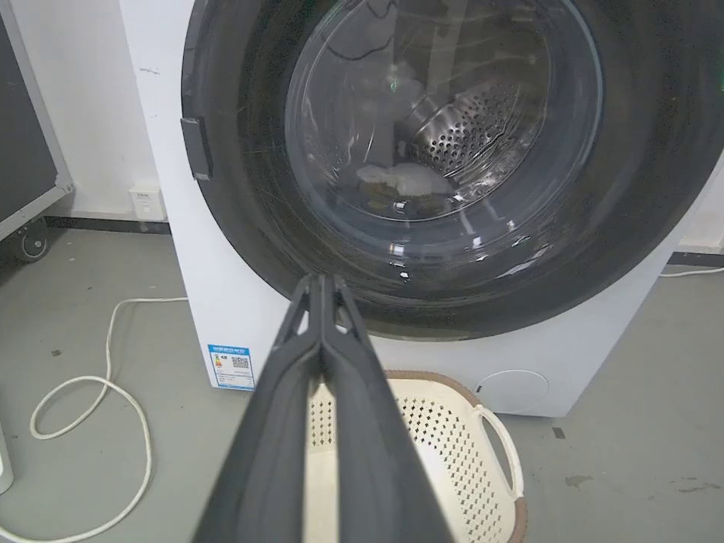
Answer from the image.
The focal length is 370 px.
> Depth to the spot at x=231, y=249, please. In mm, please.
Approx. 464 mm
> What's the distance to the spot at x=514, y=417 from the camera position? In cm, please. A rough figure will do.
Approx. 68 cm
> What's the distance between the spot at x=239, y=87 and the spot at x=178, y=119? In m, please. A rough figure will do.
Approx. 0.08 m
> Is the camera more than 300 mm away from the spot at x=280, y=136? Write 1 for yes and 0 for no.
1
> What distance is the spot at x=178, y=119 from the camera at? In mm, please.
Approx. 366 mm
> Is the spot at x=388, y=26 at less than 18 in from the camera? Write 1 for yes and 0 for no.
1
